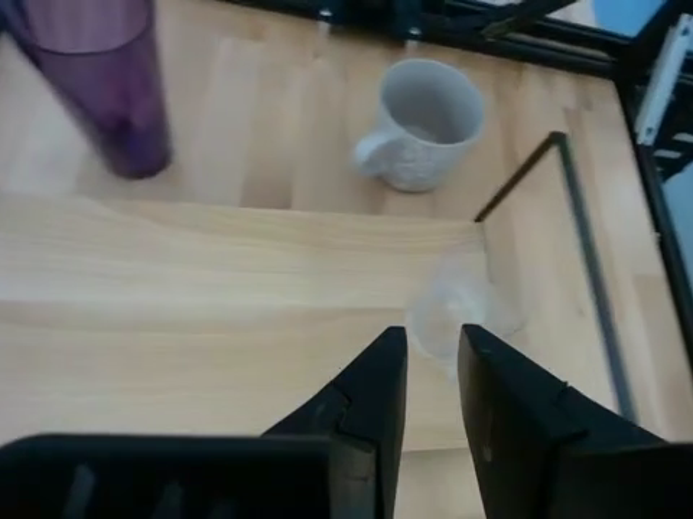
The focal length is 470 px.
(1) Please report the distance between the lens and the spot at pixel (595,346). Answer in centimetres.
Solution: 44.7 centimetres.
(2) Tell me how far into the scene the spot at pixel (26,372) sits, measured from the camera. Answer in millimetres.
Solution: 323 millimetres.
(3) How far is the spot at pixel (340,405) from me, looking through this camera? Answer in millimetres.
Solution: 66 millimetres.
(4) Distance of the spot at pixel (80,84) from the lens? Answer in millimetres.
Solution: 326 millimetres.
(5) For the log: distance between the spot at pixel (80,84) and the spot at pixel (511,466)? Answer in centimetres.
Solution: 35.9 centimetres.
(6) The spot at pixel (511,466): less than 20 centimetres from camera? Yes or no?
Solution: Yes.
